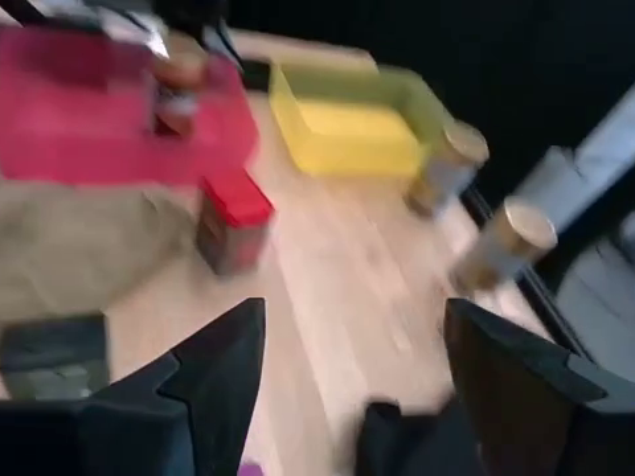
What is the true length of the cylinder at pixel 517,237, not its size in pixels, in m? 0.107 m, roughly.
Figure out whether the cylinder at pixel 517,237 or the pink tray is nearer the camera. The cylinder is nearer the lens.
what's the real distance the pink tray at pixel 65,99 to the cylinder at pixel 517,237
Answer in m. Just about 0.529 m.
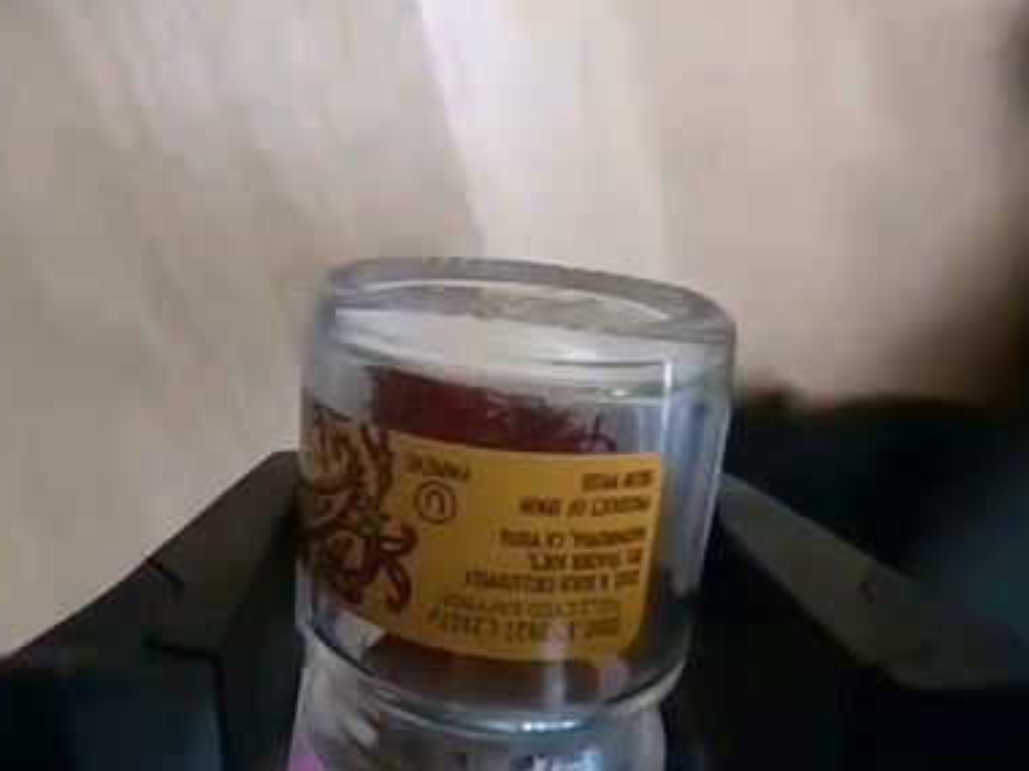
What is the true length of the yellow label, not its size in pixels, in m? 0.030 m, roughly.
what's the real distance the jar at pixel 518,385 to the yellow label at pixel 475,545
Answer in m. Just about 0.014 m.
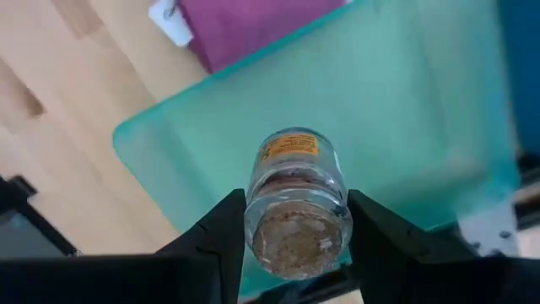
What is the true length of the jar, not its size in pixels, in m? 0.059 m, roughly.
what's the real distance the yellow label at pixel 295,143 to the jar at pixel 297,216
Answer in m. Just about 0.035 m.
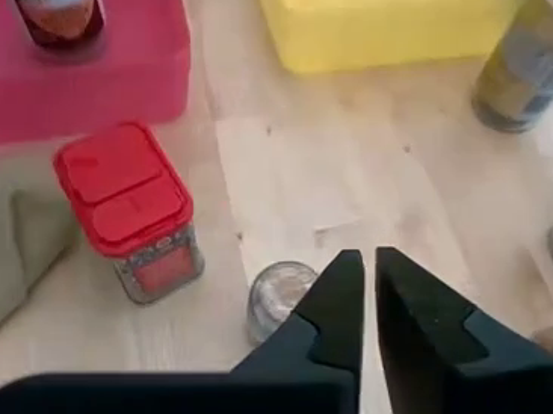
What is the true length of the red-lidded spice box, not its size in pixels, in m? 0.093 m, roughly.
